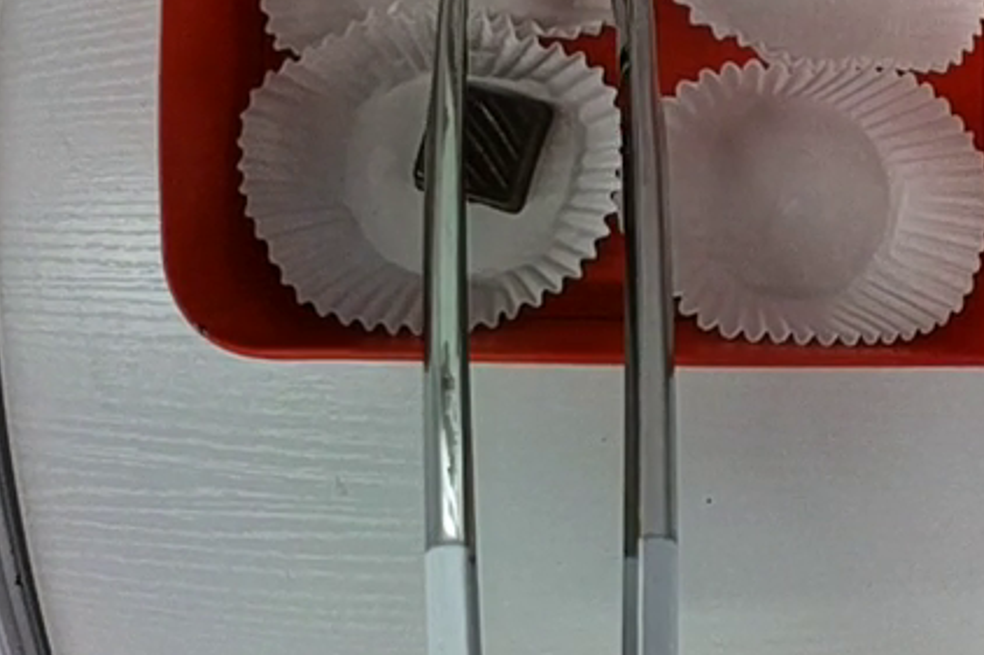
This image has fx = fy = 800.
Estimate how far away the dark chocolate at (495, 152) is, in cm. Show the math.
True size ≈ 2.7 cm
Endpoints: (481, 204), (514, 90)
Size in the image = √((514 - 481)² + (204 - 90)²) = 119 px
Depth = focal length · true size / size in the image = 800 · 2.7 / 119 = 18.2 cm
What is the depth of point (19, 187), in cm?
18.8
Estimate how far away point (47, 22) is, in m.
0.18
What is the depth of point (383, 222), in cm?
18.7
